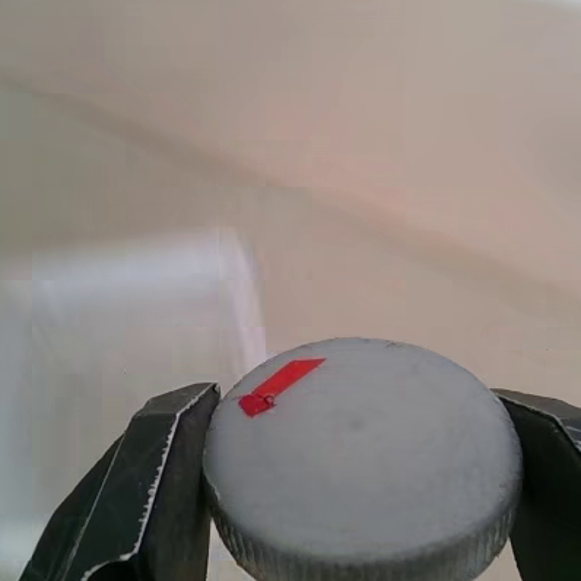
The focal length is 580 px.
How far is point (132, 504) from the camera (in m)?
0.065
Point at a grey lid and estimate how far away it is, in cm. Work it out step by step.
Position in the image: (362, 481)
Edge pixels: (205, 474), (520, 474)
Apparent size = 520 - 205 = 315 px
Real size ≈ 4.4 cm
Depth = focal length × real size / apparent size = 580 × 4.4 / 315 = 8.1 cm
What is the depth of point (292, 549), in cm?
7.2
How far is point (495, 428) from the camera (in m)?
0.086
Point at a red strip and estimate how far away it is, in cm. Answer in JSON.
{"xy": [294, 371], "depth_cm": 10.1}
